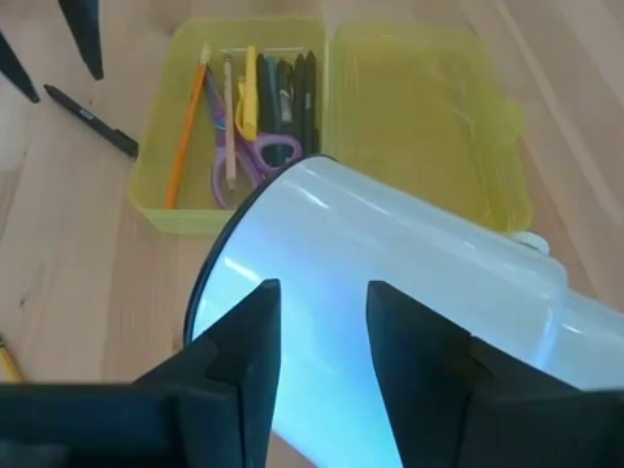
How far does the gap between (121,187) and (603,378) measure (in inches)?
13.04

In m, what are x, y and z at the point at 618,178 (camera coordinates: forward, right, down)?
(0.334, 0.234, -0.042)

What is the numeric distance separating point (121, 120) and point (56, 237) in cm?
12.5

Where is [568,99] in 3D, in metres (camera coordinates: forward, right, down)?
(0.378, 0.223, -0.117)

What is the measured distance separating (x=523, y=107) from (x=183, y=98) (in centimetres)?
30.4

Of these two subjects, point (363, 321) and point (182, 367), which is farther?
point (363, 321)

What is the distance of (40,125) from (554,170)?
0.446 m

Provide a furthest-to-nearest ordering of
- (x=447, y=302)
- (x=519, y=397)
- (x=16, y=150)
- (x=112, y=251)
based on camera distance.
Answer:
(x=16, y=150) > (x=112, y=251) > (x=447, y=302) > (x=519, y=397)

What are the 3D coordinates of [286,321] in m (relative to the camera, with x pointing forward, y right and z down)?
(0.126, -0.008, 0.026)

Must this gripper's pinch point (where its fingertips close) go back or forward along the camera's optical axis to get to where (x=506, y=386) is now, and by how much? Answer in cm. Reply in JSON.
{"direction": "back", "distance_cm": 4.9}

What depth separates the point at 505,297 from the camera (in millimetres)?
120

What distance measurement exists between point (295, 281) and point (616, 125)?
364mm

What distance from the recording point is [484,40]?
420 mm

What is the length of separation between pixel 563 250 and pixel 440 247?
22.3 cm

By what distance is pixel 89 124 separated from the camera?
1.211ft

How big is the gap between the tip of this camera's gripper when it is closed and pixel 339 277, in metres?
0.017

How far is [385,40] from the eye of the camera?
421 mm

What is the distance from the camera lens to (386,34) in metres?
0.424

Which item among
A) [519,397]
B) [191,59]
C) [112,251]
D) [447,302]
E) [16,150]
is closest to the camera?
[519,397]

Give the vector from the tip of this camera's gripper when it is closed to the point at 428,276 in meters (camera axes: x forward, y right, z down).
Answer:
(0.014, 0.029, -0.006)

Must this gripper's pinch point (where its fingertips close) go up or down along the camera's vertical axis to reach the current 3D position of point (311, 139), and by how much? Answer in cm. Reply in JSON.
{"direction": "up", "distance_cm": 9.5}

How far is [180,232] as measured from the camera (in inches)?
12.28

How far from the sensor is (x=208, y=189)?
33.4 centimetres

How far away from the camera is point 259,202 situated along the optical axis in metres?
0.138

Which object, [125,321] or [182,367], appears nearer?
[182,367]

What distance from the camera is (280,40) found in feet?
1.322

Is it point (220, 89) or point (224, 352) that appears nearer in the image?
point (224, 352)
